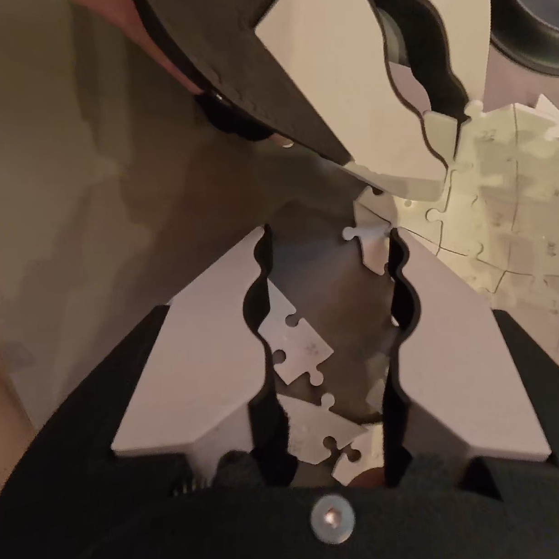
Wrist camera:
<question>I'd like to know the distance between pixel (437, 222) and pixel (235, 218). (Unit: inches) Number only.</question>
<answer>3</answer>
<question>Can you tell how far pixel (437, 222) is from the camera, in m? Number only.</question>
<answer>0.14</answer>
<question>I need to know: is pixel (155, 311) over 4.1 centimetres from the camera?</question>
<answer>Yes</answer>
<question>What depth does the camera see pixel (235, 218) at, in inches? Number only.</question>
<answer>6</answer>
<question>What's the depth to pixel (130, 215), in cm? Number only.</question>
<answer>16</answer>
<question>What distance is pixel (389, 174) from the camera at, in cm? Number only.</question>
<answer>11</answer>
